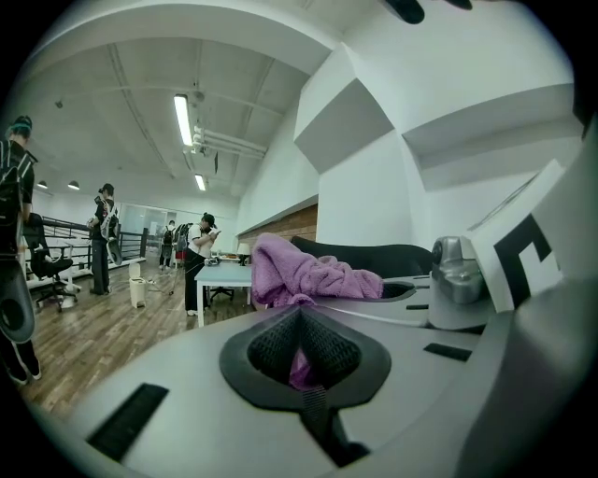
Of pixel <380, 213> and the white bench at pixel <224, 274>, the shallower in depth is pixel <380, 213>.
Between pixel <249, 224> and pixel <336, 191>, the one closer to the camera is pixel <336, 191>.
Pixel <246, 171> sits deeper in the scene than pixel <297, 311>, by 126.1 in.
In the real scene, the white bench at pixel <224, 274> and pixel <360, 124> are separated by 67.4 in, point to point.
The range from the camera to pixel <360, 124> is 15.5 in.
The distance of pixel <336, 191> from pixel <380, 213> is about 9.3 in.
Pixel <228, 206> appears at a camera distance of 170.1 in.
